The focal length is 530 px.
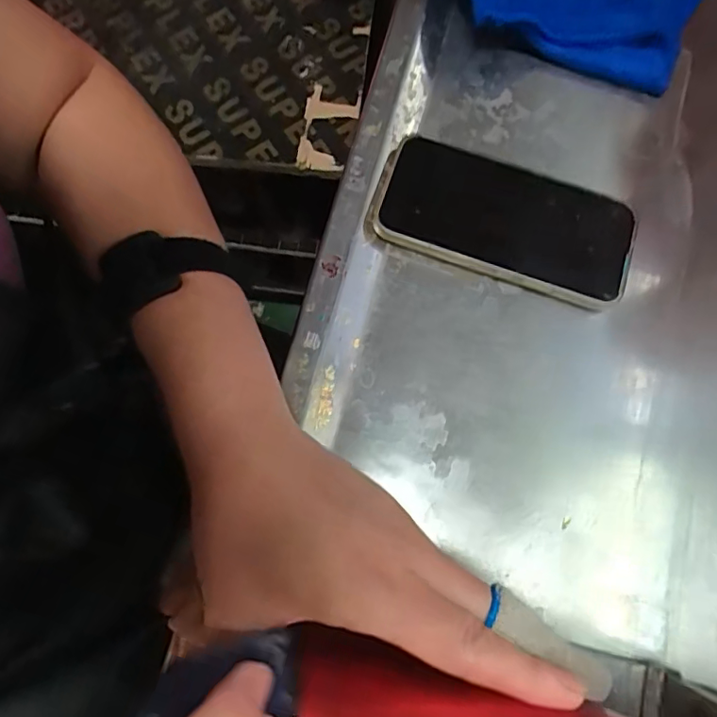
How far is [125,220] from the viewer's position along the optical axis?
10.00 inches

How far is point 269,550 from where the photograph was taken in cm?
18.9

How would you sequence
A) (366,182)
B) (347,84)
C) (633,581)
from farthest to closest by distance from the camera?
(347,84)
(366,182)
(633,581)

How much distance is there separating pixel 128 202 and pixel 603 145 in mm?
314

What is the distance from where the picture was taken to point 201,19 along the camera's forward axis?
0.551 meters

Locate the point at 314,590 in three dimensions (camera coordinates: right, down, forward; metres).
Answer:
(-0.015, 0.080, 0.183)

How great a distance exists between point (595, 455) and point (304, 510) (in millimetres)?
194

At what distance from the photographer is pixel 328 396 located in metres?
0.304

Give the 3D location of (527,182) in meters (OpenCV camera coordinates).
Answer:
(0.106, -0.110, 0.333)

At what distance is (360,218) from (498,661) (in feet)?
0.801

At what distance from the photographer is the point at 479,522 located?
11.60 inches

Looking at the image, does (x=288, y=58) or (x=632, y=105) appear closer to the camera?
(x=632, y=105)

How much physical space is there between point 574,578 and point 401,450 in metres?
0.116

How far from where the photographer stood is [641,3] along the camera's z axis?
374 millimetres

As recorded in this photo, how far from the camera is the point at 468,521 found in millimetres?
294

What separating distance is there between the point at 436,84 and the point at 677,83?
0.538 ft

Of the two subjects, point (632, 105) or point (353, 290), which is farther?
point (632, 105)

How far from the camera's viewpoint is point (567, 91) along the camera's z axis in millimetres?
364

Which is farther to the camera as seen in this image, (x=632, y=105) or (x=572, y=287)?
(x=632, y=105)

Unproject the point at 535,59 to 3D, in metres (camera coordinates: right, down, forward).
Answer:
(0.123, -0.207, 0.369)

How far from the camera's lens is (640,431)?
31.4 centimetres

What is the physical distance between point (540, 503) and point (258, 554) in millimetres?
175

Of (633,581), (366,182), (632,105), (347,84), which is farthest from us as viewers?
(347,84)
